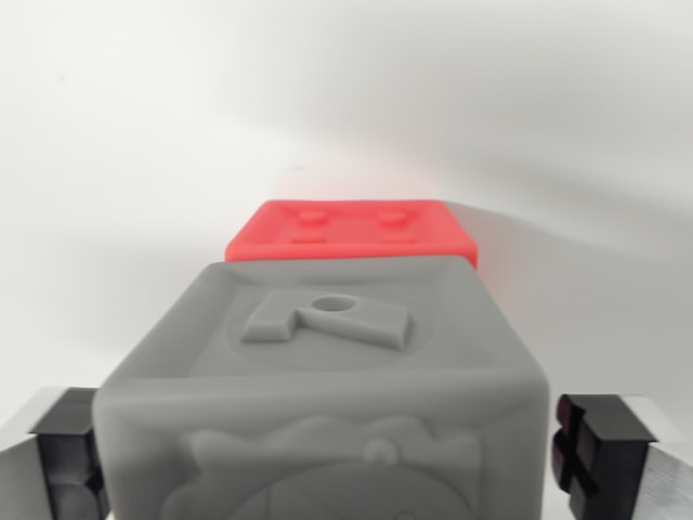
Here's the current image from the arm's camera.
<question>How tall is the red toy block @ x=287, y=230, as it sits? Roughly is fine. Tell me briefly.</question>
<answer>It stands 5 cm high.</answer>
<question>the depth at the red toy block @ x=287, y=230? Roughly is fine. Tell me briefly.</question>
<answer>13 cm or so.</answer>
